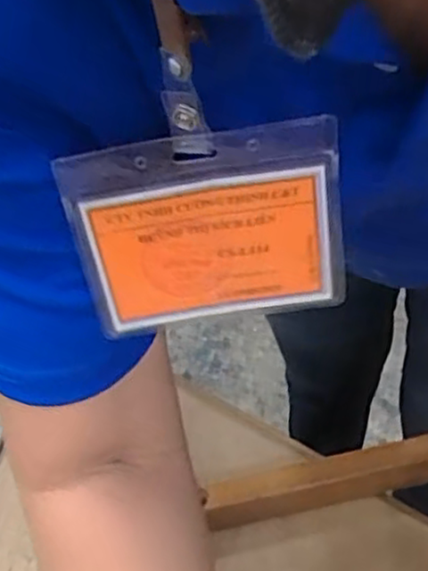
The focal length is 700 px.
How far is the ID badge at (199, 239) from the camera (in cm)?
26.9
